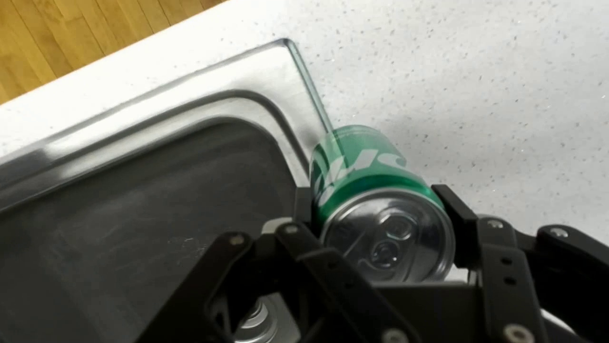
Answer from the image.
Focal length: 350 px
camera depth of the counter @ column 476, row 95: 0.299 meters
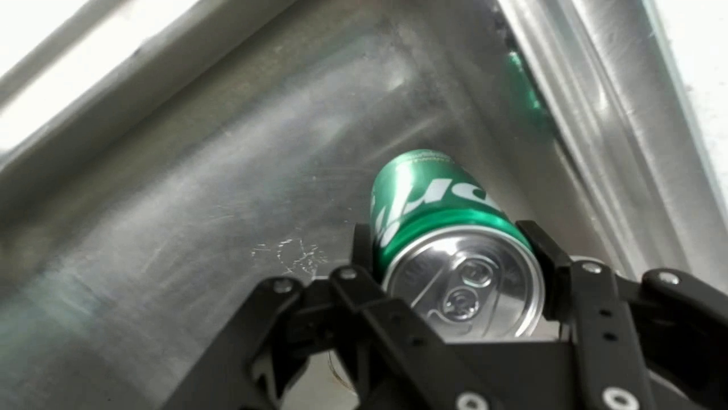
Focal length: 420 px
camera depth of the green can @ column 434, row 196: 0.151 meters
